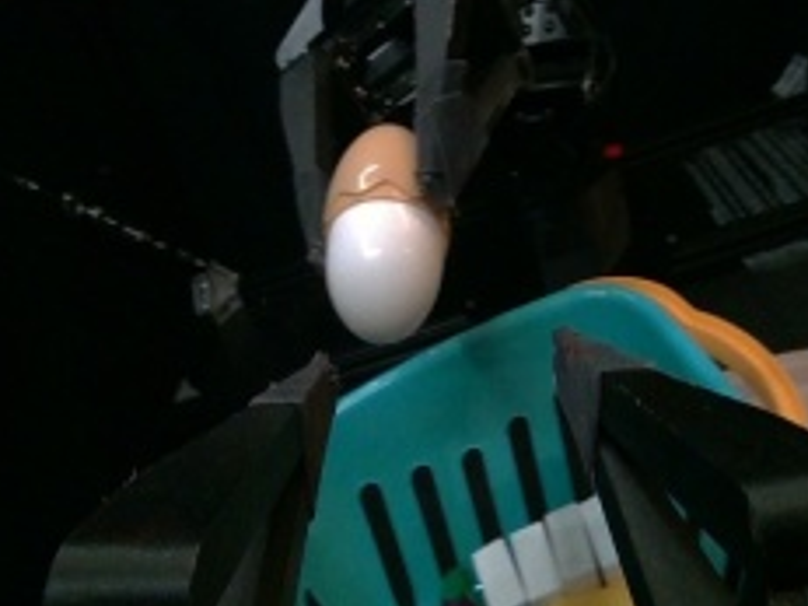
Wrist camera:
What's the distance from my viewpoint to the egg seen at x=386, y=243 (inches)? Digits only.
6.9

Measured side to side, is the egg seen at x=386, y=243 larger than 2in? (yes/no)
no

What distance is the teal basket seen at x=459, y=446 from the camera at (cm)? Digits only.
34.6

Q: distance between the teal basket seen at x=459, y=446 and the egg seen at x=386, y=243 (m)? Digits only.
0.195

